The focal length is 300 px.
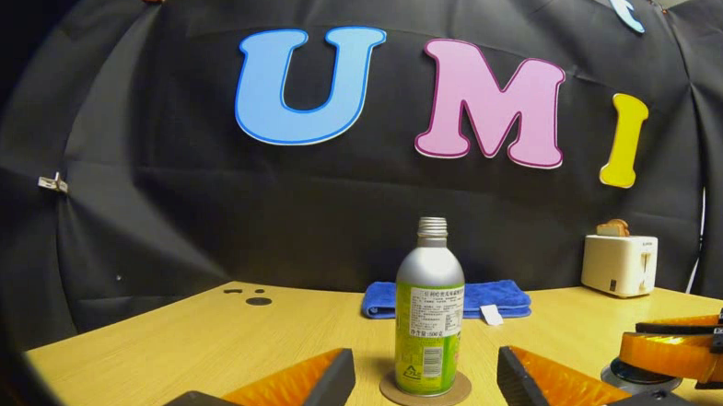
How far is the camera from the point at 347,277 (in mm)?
590

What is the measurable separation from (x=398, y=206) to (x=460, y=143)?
0.20 metres

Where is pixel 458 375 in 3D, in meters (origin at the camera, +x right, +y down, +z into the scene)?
(0.091, 0.204, 0.245)

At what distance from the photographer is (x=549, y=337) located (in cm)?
31.4

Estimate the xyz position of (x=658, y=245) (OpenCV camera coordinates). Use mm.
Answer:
(759, 117, 463)

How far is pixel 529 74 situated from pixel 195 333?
854mm

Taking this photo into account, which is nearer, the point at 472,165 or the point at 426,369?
the point at 426,369

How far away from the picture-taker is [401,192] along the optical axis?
1.923 ft

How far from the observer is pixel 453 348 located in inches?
8.36

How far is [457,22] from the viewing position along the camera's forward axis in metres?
0.56

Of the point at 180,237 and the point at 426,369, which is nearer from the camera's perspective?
the point at 426,369

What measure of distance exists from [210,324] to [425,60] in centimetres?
69.1

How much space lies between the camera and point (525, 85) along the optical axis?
1.810 feet

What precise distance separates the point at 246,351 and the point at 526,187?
0.62m

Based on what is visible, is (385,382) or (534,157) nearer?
(385,382)

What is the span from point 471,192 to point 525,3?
2.115ft

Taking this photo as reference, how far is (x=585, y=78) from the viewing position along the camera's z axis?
1.773 feet

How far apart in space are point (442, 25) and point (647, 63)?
2.083 ft

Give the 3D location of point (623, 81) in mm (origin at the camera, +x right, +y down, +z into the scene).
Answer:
(691, -413, 508)

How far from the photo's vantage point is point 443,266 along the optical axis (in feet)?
0.72

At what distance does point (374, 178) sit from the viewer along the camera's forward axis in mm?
589
